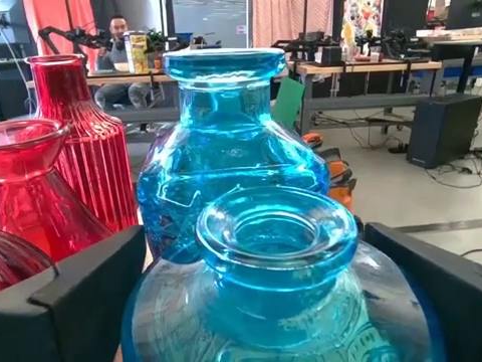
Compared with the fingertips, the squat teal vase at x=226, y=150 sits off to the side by 10 mm left.
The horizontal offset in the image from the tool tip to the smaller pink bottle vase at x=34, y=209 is 87 mm left.
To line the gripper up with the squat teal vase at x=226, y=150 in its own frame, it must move 27 mm up.
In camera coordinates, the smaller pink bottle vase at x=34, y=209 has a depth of 129 mm.
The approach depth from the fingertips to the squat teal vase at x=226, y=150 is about 9 mm.
